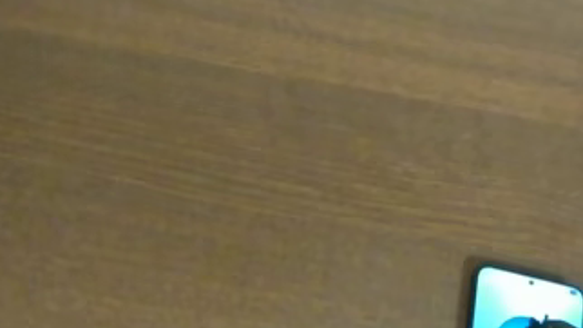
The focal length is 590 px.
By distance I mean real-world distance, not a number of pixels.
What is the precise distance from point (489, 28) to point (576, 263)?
191 millimetres

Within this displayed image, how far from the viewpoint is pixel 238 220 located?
1.310 feet

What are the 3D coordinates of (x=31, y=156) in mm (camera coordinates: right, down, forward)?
(-178, -5, 393)

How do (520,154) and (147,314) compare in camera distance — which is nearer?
(147,314)

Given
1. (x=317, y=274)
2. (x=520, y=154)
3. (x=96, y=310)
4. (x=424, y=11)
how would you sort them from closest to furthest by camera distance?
1. (x=96, y=310)
2. (x=317, y=274)
3. (x=520, y=154)
4. (x=424, y=11)

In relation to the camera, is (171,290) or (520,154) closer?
(171,290)

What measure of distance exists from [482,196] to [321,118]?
0.13 m

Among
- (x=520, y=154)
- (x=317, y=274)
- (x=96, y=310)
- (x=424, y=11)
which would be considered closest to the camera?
(x=96, y=310)

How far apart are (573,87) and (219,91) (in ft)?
0.91

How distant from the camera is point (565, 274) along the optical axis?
41.8 cm

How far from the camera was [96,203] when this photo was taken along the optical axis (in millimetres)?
390

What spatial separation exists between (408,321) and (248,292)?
10.6cm

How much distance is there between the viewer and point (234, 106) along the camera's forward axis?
42.6 centimetres

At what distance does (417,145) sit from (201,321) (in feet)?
0.64

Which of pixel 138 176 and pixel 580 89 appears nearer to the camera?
pixel 138 176

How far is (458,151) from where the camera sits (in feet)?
1.44

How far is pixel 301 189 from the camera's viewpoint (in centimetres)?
41.3

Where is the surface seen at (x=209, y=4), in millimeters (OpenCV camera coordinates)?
(-64, -124, 450)

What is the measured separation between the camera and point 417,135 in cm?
43.8

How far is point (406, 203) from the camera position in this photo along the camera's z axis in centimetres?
42.0

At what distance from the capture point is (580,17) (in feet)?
1.62

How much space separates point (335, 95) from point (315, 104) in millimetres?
17

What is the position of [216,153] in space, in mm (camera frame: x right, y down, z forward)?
(-53, -8, 413)
